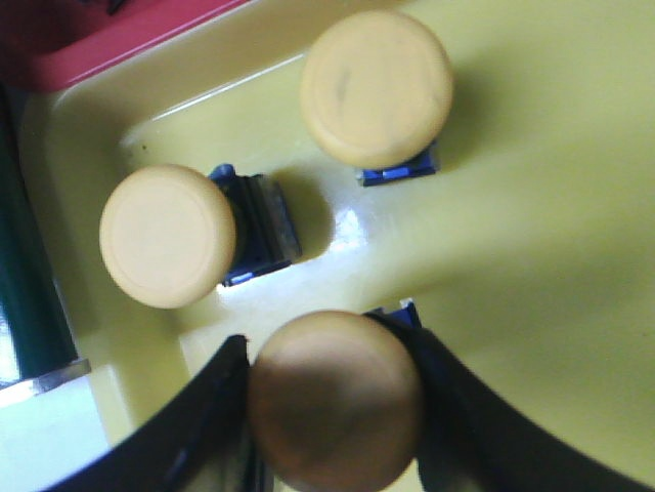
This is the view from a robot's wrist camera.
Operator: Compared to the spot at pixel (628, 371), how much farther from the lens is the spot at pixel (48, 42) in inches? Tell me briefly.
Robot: It's 1 inch farther away.
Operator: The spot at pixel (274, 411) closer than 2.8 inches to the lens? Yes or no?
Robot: No
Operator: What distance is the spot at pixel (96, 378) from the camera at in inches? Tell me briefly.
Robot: Somewhere near 8 inches.
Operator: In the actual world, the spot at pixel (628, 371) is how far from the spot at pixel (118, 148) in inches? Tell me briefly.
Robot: Around 9 inches, point to point.
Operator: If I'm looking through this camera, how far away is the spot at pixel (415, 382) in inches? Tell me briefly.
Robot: Depth: 4 inches.
